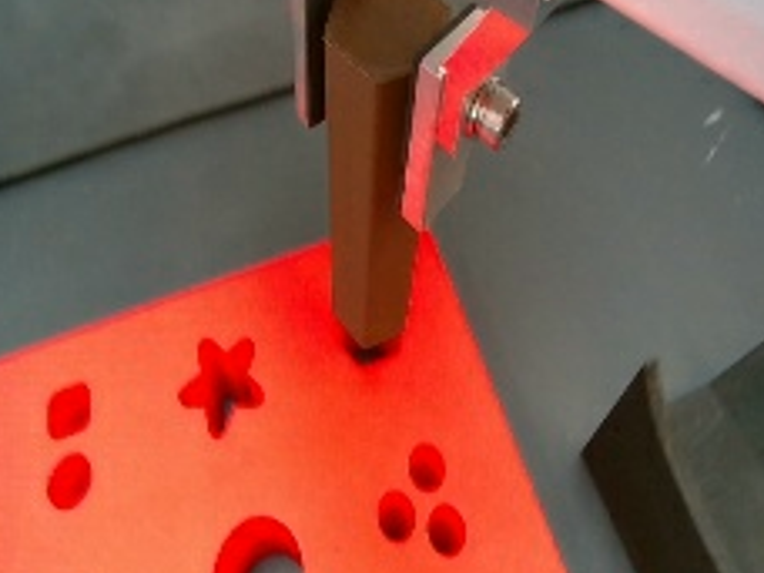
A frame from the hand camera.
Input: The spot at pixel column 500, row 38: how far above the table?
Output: 197 mm
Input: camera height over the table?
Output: 266 mm
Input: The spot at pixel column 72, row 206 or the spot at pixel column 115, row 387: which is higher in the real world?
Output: the spot at pixel column 115, row 387
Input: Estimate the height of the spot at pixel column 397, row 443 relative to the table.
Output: 49 mm
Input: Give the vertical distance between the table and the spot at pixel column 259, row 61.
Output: 22 mm
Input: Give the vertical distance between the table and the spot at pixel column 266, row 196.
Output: 0 mm
